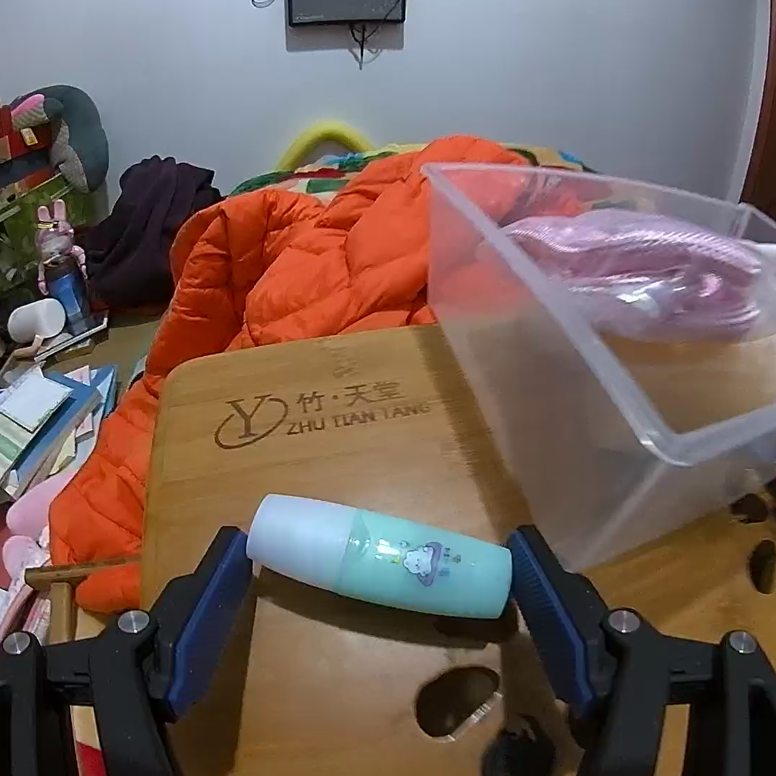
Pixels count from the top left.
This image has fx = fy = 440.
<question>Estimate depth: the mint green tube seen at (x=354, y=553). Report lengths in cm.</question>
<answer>Approximately 10.5cm</answer>
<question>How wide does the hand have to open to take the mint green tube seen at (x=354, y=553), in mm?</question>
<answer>Approximately 23mm</answer>
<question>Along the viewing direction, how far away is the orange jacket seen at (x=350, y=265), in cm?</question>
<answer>Approximately 26.8cm</answer>
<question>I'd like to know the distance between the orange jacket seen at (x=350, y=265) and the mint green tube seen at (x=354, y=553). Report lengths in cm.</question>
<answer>Approximately 20.9cm</answer>
